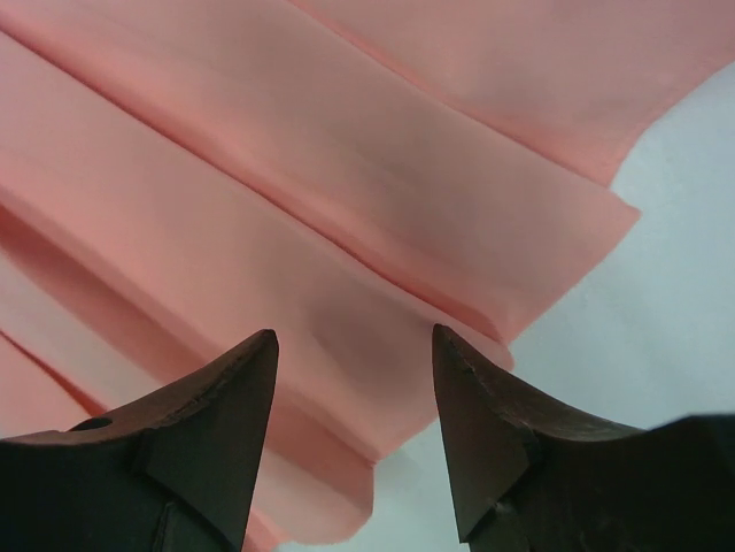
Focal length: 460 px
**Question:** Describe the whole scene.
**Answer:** A piece of pink fabric lies in loose folds on a pale, plain surface. Two black gripper fingers reach in from the bottom of the view, one on the left and one on the right.

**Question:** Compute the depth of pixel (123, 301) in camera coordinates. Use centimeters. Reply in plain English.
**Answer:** Pixel (123, 301) sits about 17.5 centimetres away.

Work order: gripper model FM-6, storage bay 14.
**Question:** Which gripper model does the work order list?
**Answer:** FM-6

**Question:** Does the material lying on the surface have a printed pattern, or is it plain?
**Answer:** It is plain, with no printed pattern visible.

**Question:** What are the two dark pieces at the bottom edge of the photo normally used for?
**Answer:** They look like gripper fingers, which are used to grasp and hold things.

